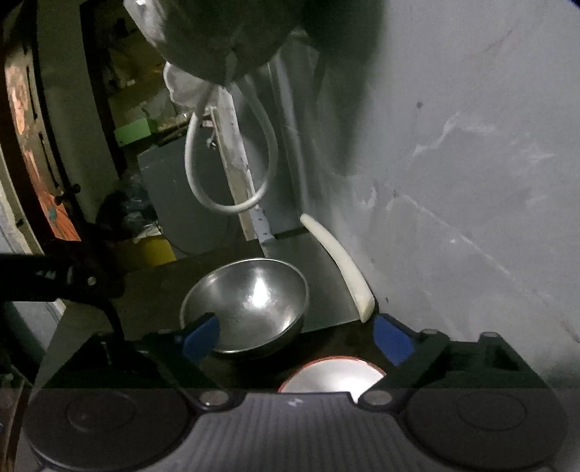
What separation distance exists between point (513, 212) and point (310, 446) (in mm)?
105

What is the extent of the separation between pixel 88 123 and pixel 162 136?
56.2 cm

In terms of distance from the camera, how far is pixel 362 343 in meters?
0.24

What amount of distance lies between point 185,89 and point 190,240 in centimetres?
79.6

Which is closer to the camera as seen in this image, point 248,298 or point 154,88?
point 248,298

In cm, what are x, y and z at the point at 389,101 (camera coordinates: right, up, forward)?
(6.1, 8.5, 15.2)

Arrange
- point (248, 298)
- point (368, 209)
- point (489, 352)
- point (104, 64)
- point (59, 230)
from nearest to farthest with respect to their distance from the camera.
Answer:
point (489, 352) < point (368, 209) < point (248, 298) < point (59, 230) < point (104, 64)

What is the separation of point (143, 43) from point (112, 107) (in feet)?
1.61

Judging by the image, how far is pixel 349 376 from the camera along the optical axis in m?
0.18

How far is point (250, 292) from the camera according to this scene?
0.944 feet

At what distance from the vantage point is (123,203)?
56.87 inches

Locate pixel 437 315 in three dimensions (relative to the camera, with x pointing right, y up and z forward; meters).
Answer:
(0.095, -0.051, 0.157)

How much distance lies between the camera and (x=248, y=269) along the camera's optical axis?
297mm

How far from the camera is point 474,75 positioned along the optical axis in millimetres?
79

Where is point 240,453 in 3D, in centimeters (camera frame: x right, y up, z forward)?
(-0.9, -3.7, 3.7)

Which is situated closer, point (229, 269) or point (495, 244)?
point (495, 244)

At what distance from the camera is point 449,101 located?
0.10 metres

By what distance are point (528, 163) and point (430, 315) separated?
126 millimetres

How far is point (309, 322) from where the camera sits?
0.902 feet

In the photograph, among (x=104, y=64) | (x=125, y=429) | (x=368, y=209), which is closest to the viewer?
(x=125, y=429)

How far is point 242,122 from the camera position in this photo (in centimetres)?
57.0

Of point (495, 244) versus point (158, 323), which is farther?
point (158, 323)

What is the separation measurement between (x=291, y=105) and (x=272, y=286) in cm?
29.8
